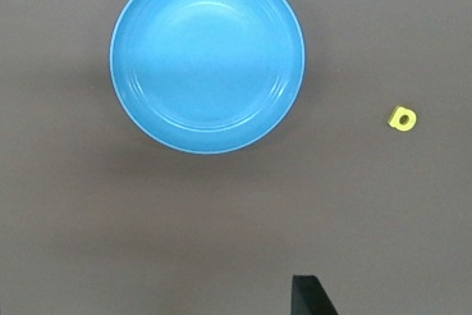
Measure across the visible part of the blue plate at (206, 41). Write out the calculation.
True span ≈ 19.5 cm
Edge pixels: (110, 57), (303, 57)
Apparent span = 303 − 110 = 193 px
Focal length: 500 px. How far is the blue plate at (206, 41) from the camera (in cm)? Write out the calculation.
Distance from the camera = focal length × true span / apparent span = 500 × 19.5 / 193 = 50.5 cm
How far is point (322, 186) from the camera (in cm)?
55.6
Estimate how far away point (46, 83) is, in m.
0.536
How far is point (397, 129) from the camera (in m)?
0.538
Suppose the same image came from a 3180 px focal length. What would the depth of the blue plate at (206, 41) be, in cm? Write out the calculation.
Distance from the camera = focal length × true span / apparent span = 3180 × 19.5 / 193 = 321.3 cm
